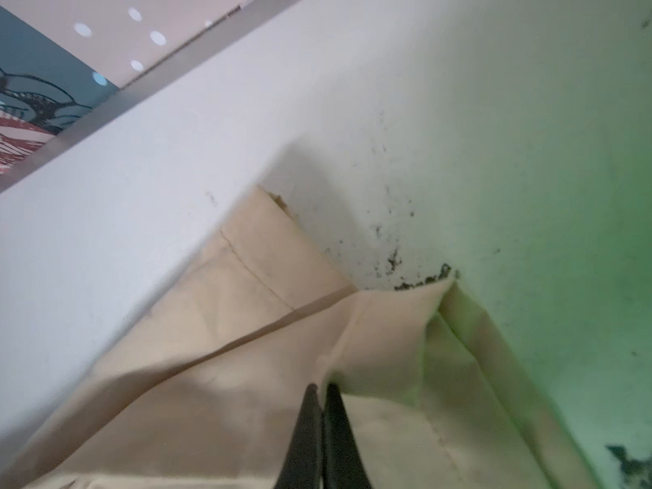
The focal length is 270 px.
Q1. Give me the range from the camera to the spot at (x=613, y=337).
A1. 0.089 m

Q2. whats closer to the camera the spot at (x=280, y=69) or the spot at (x=138, y=82)
A2. the spot at (x=280, y=69)

Q3. Work out how far the spot at (x=34, y=201) is from the camera's viewpoint.
A3. 0.207 m

Q4. Tell me how far into the scene the spot at (x=393, y=126) sits, measured from the camera.
A4. 0.117 m

Q5. Depth to the spot at (x=29, y=261), please.
A5. 0.205 m

Q6. is the spot at (x=213, y=104) further away than 0.063 m from cam
Answer yes or no.
A6. yes

Q7. need distance the spot at (x=34, y=201) to the spot at (x=213, y=104)
A7. 0.176 m

Q8. For the log: distance between the spot at (x=280, y=69) and the spot at (x=393, y=126)?
A8. 0.066 m

